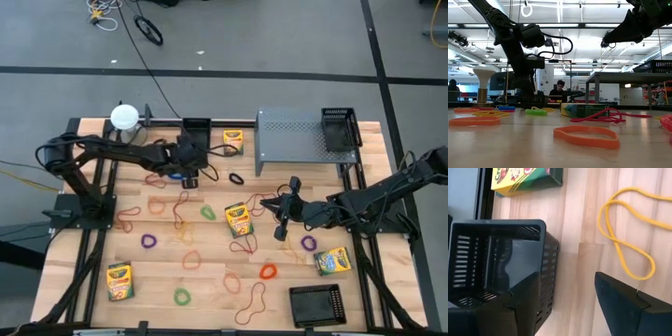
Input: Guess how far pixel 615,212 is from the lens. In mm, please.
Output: Approximately 152 mm.
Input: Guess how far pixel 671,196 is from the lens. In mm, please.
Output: Approximately 130 mm.
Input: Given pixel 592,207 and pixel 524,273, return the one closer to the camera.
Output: Pixel 592,207.
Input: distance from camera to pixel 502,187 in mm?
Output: Approximately 198 mm.
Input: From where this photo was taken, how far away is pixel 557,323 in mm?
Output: Approximately 178 mm.
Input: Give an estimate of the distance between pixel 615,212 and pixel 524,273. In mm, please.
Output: Approximately 137 mm.
